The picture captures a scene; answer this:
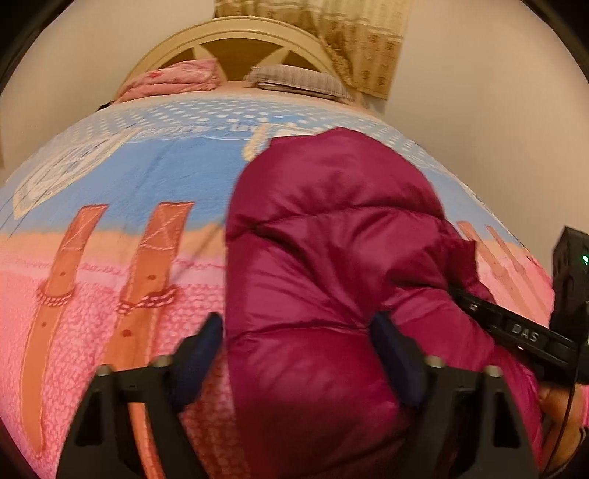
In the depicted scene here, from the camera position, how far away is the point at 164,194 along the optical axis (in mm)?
228

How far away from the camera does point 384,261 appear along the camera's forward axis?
0.118m

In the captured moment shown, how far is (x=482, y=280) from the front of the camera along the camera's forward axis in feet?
0.766

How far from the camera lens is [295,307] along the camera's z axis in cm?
11.0

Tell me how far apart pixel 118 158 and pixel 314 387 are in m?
0.422

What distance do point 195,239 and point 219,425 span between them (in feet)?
0.501

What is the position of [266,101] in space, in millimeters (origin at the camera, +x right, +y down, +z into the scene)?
(-113, -571, 711)

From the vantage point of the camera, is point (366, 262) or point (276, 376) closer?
point (276, 376)

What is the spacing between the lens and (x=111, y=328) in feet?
0.382

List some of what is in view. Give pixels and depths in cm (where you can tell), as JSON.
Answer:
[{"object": "striped pillow", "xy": [298, 79], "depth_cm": 102.2}, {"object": "cream headboard", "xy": [236, 41]}, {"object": "pink folded quilt", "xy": [173, 79], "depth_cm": 77.9}, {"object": "magenta puffer jacket", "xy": [331, 240], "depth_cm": 12.5}]

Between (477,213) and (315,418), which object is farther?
(477,213)

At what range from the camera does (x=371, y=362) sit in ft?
0.298

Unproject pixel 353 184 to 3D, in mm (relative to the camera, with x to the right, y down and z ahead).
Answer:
(35, -42, 132)

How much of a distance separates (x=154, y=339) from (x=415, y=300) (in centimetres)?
16.5

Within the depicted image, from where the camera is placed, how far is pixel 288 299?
0.113m

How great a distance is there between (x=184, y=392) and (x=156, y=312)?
0.093m

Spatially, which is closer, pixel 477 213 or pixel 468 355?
pixel 468 355

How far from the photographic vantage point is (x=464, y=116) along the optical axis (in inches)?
43.38
